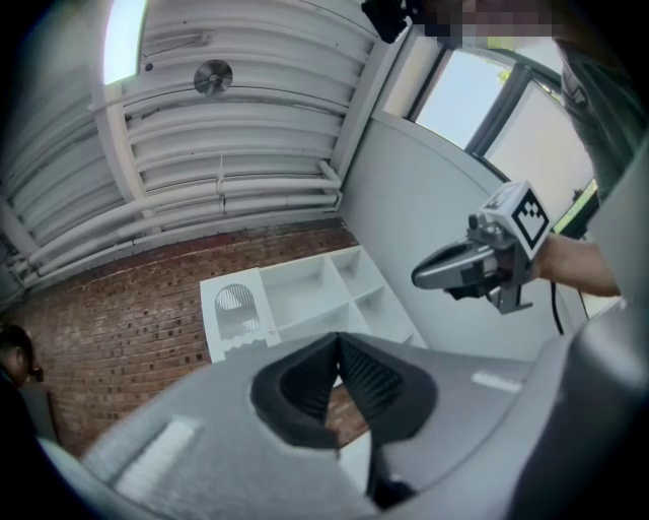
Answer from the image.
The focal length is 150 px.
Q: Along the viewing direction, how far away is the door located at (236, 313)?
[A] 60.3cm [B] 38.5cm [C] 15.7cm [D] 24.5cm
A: [A]
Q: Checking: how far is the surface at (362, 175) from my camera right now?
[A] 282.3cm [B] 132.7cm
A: [B]
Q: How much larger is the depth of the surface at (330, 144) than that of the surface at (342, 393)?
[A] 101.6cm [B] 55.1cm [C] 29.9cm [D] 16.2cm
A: [B]
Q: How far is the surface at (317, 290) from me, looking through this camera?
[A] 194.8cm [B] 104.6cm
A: [B]
